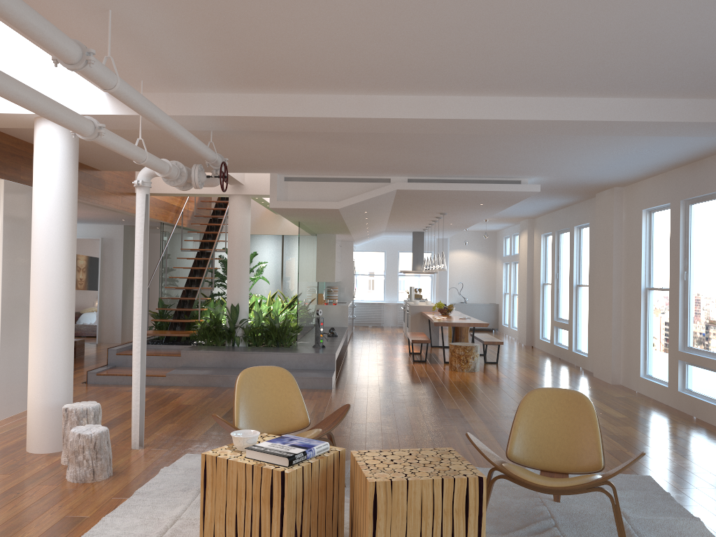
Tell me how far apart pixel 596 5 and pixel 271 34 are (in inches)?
68.7

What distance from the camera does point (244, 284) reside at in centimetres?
906

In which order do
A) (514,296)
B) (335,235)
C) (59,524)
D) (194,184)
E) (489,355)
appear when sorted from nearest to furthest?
(59,524), (194,184), (489,355), (335,235), (514,296)

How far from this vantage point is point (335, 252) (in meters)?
12.7

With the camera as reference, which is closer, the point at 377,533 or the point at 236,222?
the point at 377,533

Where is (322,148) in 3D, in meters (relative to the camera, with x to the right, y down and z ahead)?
(-0.36, -1.21, 6.28)

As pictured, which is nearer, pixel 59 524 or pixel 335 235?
pixel 59 524

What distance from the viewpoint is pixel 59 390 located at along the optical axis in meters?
4.87

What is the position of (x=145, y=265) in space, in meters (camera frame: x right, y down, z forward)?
(-1.74, -0.03, 5.08)

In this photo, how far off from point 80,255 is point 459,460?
36.0 ft

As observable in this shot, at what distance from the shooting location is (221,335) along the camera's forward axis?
8908 millimetres

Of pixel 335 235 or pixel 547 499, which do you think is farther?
pixel 335 235

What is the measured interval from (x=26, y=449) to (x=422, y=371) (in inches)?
225

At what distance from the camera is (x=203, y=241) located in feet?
36.6

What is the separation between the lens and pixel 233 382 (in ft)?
25.5

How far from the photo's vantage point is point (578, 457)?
364cm

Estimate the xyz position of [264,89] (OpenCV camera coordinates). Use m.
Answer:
(-0.70, -1.33, 4.62)

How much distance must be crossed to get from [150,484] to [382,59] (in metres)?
3.17

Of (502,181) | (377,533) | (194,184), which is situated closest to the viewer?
(377,533)

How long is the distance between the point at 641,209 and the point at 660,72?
4223mm

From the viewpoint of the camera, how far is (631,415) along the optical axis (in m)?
6.55

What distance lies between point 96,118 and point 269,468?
3341 mm

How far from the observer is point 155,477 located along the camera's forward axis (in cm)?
428
